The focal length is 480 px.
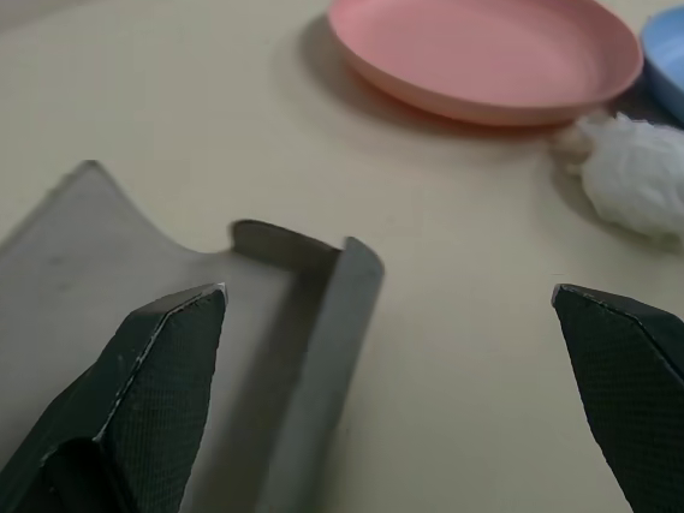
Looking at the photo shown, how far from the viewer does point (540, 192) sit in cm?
22.5

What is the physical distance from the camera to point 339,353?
14.9 centimetres

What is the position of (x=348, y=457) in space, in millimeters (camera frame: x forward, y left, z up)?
(140, -2, -60)

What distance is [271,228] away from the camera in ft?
0.613

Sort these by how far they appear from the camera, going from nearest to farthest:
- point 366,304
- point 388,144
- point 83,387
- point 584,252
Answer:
point 83,387, point 366,304, point 584,252, point 388,144

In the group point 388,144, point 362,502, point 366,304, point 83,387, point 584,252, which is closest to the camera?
point 83,387

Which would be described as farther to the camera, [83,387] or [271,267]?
[271,267]

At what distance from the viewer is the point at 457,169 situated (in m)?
0.233

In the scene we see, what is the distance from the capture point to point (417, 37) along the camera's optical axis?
1.022 feet

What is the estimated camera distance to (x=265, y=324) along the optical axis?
0.533 ft

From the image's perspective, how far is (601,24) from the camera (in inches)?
12.12

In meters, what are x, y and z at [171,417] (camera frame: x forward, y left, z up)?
(0.072, 0.026, -0.025)

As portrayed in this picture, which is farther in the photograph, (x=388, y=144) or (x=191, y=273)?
(x=388, y=144)

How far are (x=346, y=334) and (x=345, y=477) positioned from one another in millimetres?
42

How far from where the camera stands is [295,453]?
0.133m

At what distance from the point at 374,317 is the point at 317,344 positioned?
0.032 metres

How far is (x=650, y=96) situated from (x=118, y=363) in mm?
319

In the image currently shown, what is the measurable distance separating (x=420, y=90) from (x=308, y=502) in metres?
0.189

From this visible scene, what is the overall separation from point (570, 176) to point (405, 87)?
0.093m

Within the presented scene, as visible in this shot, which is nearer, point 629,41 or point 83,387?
point 83,387

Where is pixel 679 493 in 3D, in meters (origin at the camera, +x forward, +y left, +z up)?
(0.063, -0.046, -0.032)

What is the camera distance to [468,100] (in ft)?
0.749
